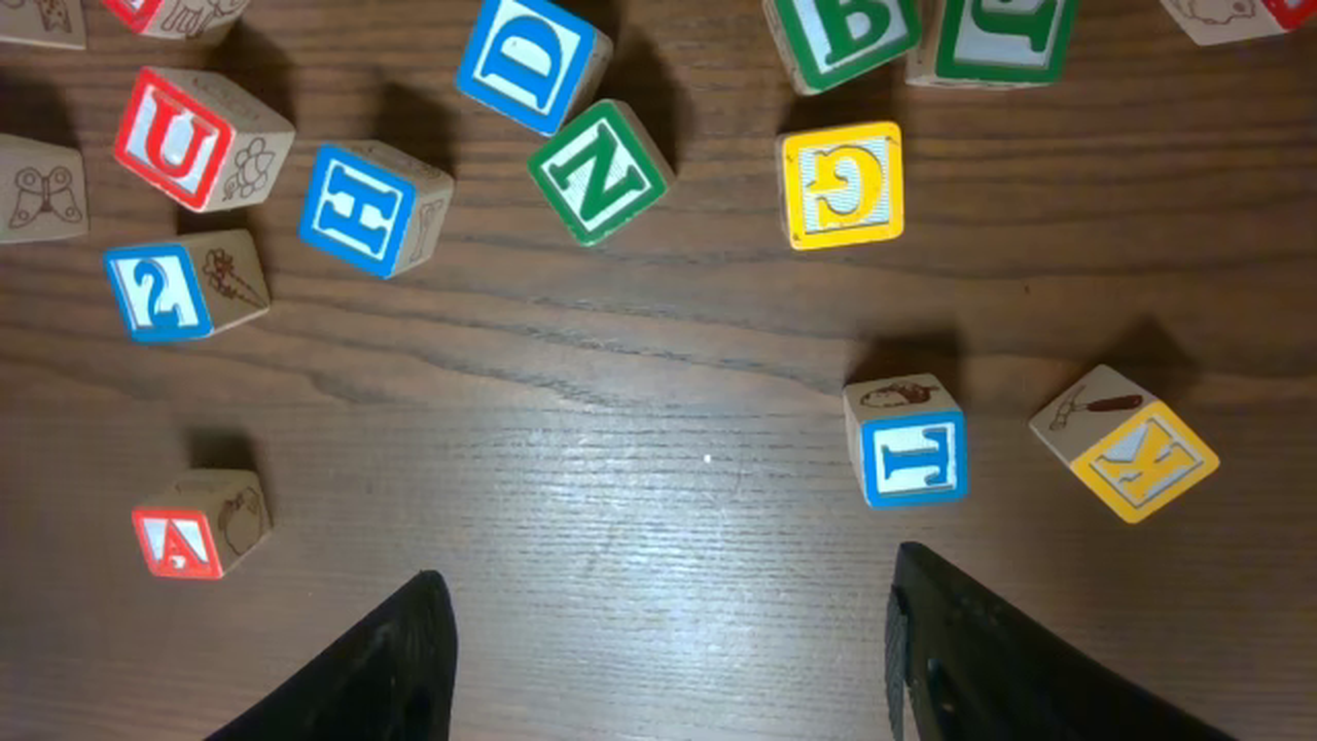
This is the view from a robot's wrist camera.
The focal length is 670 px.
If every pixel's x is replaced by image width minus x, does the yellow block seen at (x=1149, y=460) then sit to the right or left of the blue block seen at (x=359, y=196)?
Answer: left
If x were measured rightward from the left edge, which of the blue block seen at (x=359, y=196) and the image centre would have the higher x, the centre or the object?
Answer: the centre
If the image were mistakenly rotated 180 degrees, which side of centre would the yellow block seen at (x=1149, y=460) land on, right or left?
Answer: left
